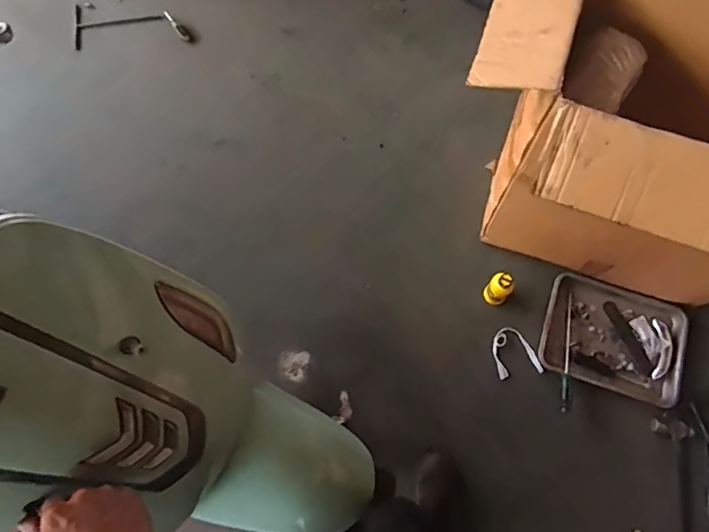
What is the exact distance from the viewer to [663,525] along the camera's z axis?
120.0 centimetres

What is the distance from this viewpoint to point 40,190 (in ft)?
4.985

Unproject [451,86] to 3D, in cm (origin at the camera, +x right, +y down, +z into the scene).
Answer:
(30.9, -56.2, 156.1)

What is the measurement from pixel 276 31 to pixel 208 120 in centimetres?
41.0

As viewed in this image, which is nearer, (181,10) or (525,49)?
(525,49)

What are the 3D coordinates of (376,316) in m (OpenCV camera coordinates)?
(0.065, 0.137, 1.410)

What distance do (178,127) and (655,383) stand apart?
60.79 inches

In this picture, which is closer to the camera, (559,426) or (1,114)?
(559,426)

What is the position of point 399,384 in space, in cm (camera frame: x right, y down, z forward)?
(12.3, 31.2, 135.9)

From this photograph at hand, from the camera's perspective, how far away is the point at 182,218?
1484 millimetres

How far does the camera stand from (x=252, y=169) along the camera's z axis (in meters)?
1.511

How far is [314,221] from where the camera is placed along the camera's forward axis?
154.3 centimetres

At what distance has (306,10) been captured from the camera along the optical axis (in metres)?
1.713

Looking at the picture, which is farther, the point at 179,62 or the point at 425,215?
the point at 179,62

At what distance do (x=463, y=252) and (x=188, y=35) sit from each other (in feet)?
3.702

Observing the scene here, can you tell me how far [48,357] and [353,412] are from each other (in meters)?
0.901

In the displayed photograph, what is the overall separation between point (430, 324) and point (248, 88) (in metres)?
0.906

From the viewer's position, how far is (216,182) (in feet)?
4.943

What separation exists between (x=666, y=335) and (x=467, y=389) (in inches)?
22.16

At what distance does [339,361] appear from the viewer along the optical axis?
1.392 metres

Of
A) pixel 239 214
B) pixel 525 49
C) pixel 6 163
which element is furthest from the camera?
pixel 6 163

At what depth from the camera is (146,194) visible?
1.494 metres

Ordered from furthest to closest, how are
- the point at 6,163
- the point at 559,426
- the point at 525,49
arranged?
the point at 6,163 → the point at 559,426 → the point at 525,49
